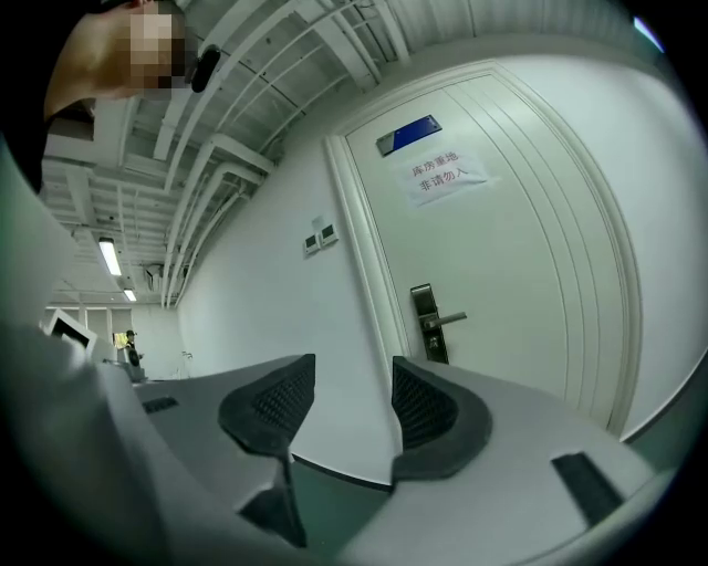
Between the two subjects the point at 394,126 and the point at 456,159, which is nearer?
the point at 456,159

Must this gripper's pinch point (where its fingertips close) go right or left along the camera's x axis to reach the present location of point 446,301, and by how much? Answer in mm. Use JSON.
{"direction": "right", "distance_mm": 316}

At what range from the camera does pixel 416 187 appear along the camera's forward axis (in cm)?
57.6

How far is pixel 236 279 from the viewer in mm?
1243

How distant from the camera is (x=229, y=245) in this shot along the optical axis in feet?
4.466

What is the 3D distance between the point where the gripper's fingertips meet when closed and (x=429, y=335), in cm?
51.9

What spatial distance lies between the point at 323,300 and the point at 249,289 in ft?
2.385

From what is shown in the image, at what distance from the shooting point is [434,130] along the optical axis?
529mm

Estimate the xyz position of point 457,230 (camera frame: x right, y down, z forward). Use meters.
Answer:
(0.351, -0.162, 0.506)

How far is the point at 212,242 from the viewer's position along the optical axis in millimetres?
1684

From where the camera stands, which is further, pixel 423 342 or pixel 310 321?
pixel 310 321

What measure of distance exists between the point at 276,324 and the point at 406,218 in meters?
0.911

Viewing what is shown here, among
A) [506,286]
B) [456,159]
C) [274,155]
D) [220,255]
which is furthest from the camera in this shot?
[220,255]

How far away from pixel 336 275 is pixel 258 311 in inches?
27.73

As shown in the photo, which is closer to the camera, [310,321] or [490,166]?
[490,166]

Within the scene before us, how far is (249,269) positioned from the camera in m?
1.127

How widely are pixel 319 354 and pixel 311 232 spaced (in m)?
0.610

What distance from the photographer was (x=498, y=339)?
422 millimetres

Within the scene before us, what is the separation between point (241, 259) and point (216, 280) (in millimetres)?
702

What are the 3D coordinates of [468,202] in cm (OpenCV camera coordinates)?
(39.6, -26.2, 48.6)

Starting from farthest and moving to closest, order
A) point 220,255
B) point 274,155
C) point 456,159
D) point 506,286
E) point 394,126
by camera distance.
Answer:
point 220,255 > point 274,155 > point 394,126 > point 456,159 > point 506,286

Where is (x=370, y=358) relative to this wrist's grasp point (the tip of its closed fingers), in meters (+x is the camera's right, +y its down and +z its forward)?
(0.070, 0.273, 0.527)

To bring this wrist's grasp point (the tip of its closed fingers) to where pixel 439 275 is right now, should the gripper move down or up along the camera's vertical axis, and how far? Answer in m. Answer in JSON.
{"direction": "up", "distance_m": 0.061}

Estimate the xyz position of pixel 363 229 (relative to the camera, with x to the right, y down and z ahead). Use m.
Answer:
(0.037, -0.199, 0.664)

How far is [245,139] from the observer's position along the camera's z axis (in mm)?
936

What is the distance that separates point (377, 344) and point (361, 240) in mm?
412

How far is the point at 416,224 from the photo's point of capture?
57.8 cm
